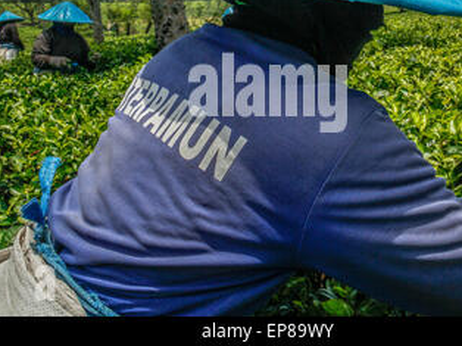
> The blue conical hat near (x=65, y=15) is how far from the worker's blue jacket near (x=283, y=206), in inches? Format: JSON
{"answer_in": 166}
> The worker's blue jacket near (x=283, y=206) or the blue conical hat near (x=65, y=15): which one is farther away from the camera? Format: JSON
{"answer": "blue conical hat"}
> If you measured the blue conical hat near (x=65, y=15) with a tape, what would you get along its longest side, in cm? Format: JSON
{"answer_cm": 42}
